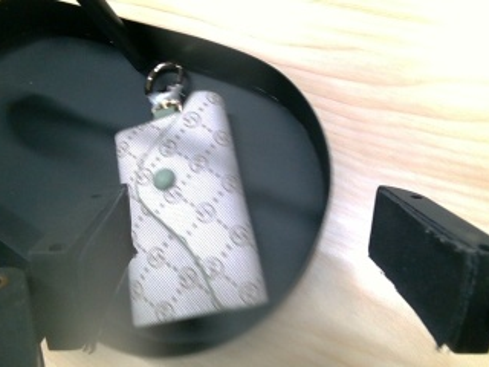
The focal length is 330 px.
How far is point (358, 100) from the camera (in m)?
0.178
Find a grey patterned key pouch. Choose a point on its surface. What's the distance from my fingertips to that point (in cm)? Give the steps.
Where the fingertips would meet: at (247, 202), depth: about 11.2 cm
Grey patterned key pouch: at (196, 271), depth: about 14.6 cm
Forward = object depth - fingertip depth = 14.6 - 11.2 = 3.4 cm
Right of the fingertips: about -2.0 cm
Down from the fingertips: about 3.2 cm
Distance = sqrt(forward^2 + right^2 + down^2) = sqrt(3.4^2 + (-2.0)^2 + 3.2^2) = 5.1 cm
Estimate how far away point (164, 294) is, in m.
0.148
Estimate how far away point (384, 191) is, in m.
0.093
